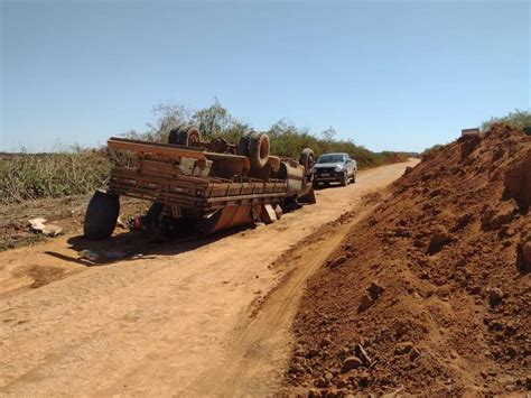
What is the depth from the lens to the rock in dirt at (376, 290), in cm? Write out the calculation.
Opposite edges: (369, 283), (380, 296)
Real span across the line of sight ~ 19.5 cm
Span in the image = sqrt((380 - 369)**2 + (296 - 283)**2) = 17 px
Focal length ~ 540 px
Depth = focal length * real span / span in the image = 540 * 19.5 / 17 = 619.4 cm
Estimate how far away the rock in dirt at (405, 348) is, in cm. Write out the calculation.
Opposite edges: (394, 350), (414, 346)
Real span across the line of sight ~ 19.1 cm
Span in the image = sqrt((414 - 394)**2 + (350 - 346)**2) = 20 px
Depth = focal length * real span / span in the image = 540 * 19.1 / 20 = 515.7 cm
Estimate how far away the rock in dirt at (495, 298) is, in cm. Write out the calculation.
Opposite edges: (494, 287), (494, 306)
Real span across the line of sight ~ 19.2 cm
Span in the image = 306 - 287 = 19 px
Depth = focal length * real span / span in the image = 540 * 19.2 / 19 = 545.7 cm
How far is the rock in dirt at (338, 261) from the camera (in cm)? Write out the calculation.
Opposite edges: (328, 266), (346, 257)
Real span across the line of sight ~ 32.5 cm
Span in the image = sqrt((346 - 328)**2 + (266 - 257)**2) = 20 px
Depth = focal length * real span / span in the image = 540 * 32.5 / 20 = 877.5 cm
